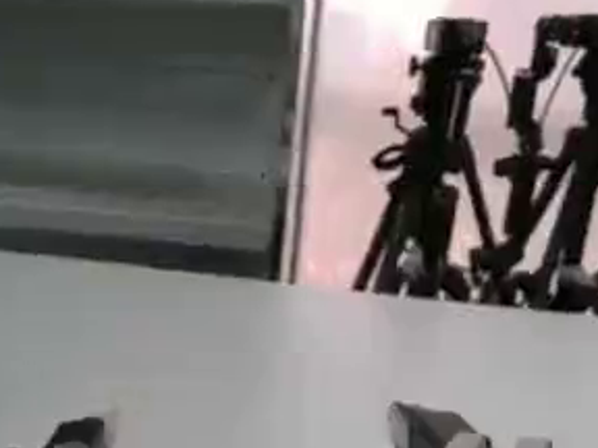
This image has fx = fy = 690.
Pixel (84, 129) or pixel (397, 187): which one is nearer the camera?
pixel (397, 187)

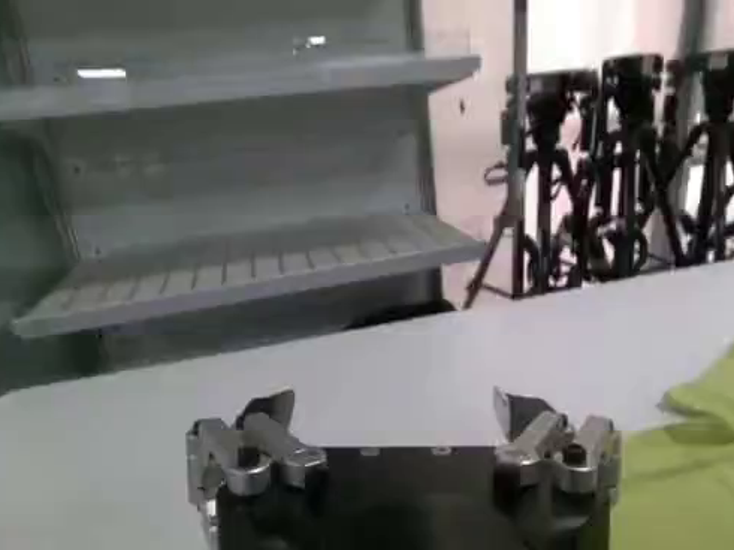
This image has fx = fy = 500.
Pixel (426, 254) or pixel (81, 259): which one is nearer the camera?
pixel (426, 254)

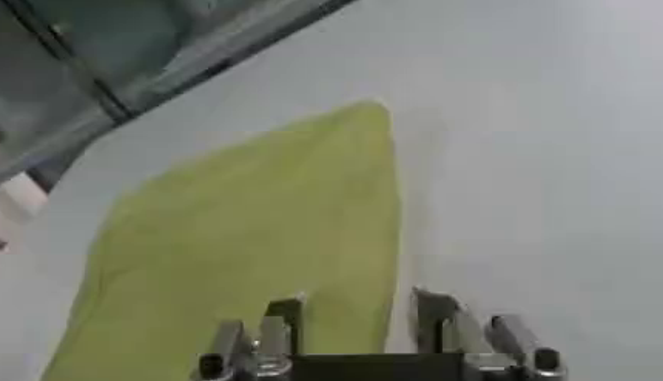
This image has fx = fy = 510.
Pixel (173, 148) or pixel (37, 64): which one is nearer the camera?
pixel (173, 148)

